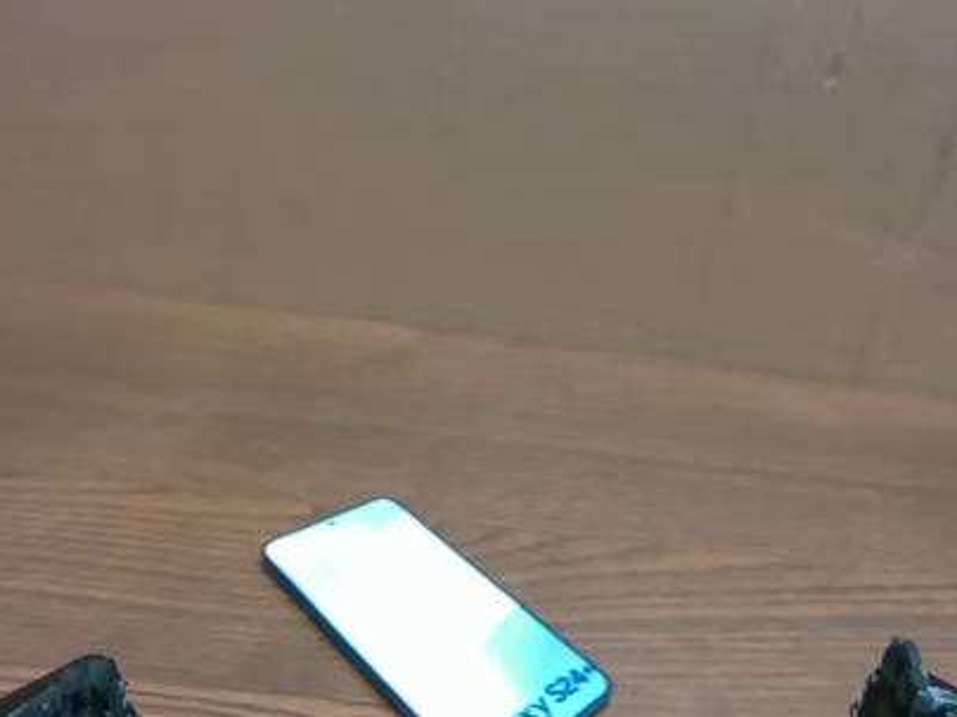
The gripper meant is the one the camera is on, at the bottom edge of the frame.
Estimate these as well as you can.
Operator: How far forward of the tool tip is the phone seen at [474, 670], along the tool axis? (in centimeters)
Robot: about 16.4 cm
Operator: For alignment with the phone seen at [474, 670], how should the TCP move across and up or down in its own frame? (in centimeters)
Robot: left 1.2 cm, down 15.2 cm
